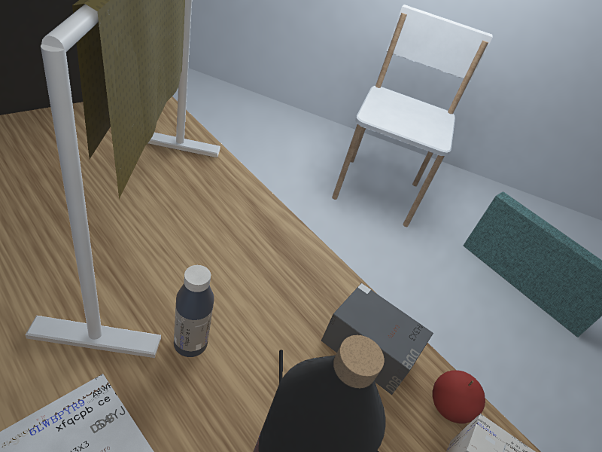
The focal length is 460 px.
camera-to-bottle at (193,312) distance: 541 millimetres
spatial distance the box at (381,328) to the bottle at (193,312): 256 millimetres
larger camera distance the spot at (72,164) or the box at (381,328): the box at (381,328)
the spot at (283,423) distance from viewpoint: 330 millimetres
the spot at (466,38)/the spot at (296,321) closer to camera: the spot at (296,321)
